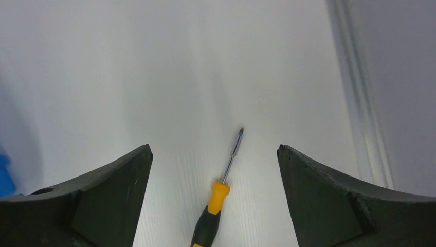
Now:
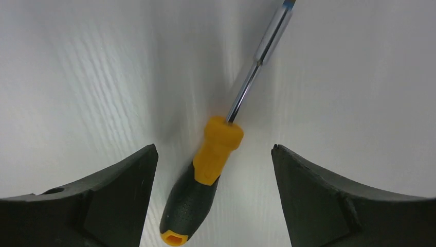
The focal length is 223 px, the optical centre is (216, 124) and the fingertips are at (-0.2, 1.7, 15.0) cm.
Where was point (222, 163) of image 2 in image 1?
[221, 201]
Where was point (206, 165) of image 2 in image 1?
[213, 203]
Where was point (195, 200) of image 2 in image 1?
[208, 224]
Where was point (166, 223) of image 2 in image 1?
[193, 240]
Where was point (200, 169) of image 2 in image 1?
[210, 205]
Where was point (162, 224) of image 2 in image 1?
[191, 243]
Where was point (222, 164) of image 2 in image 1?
[221, 202]
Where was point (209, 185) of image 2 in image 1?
[215, 214]
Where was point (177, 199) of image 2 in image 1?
[199, 224]
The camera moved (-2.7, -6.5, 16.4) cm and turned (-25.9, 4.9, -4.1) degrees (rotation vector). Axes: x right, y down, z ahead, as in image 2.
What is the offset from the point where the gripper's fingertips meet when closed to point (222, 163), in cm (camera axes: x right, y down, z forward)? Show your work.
Same point in image 1: (221, 201)
Lens distortion: small
Corrected for the turn = (221, 201) rotated by (25.9, -4.9, 4.1) degrees = (200, 97)
Disparity in y = 97 - 163 = -66 px
Pixels from centre = 97 - 124 = -27 px
Depth = (focal length * move down - pixels from centre * move ahead) / disparity = (223 * (-6.5) - (-27) * 16.4) / (-66) = (-1449.5 - (-442.8)) / (-66) = -1006.7 / (-66) = 15.3 cm
Right of the camera = (x - centre x) * depth / focal length = (222 - 216) * 15.3 / 223 = 0.4 cm
Down from the camera = (y - centre y) * depth / focal length = (163 - 124) * 15.3 / 223 = 2.7 cm
From the fingertips = (right, down, depth) - fingertips = (0.4, 2.7, 15.3) - (-0.2, 1.7, 15.0) = (0.6, 1.0, 0.3) cm
Between the fingers? yes
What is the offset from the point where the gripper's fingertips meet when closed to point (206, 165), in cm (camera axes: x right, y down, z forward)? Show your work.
Same point in image 1: (213, 203)
Lens distortion: small
Corrected for the turn = (213, 203) rotated by (25.9, -4.9, 4.1) degrees = (192, 98)
Disparity in y = 98 - 165 = -67 px
Pixels from centre = 98 - 124 = -26 px
Depth = (focal length * move down - pixels from centre * move ahead) / disparity = (223 * (-6.5) - (-26) * 16.4) / (-67) = (-1449.5 - (-426.4)) / (-67) = -1023.1 / (-67) = 15.3 cm
Right of the camera = (x - centre x) * depth / focal length = (206 - 216) * 15.3 / 223 = -0.7 cm
Down from the camera = (y - centre y) * depth / focal length = (165 - 124) * 15.3 / 223 = 2.8 cm
From the fingertips = (right, down, depth) - fingertips = (-0.7, 2.8, 15.3) - (-0.2, 1.7, 15.0) = (-0.5, 1.1, 0.3) cm
Between the fingers? yes
